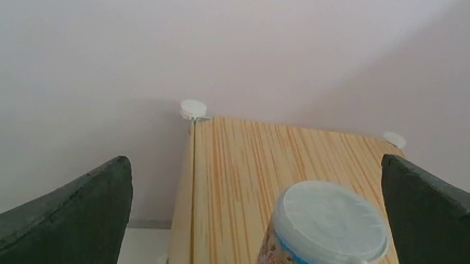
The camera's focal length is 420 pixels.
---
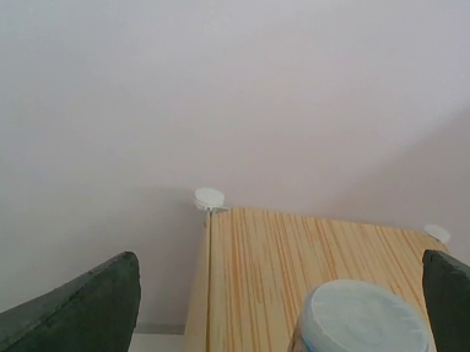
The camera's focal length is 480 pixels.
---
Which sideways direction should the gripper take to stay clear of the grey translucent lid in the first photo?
Left.
